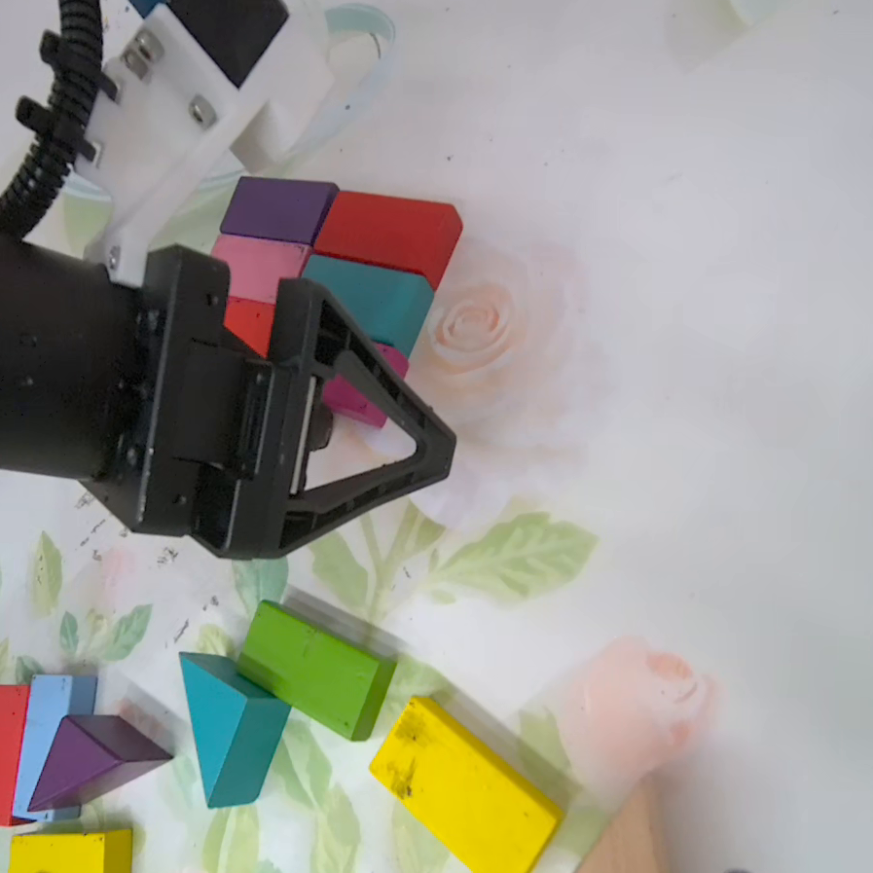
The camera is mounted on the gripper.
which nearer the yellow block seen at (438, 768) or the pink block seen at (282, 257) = yellow block
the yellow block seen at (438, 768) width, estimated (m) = 0.03
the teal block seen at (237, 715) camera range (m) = 0.24
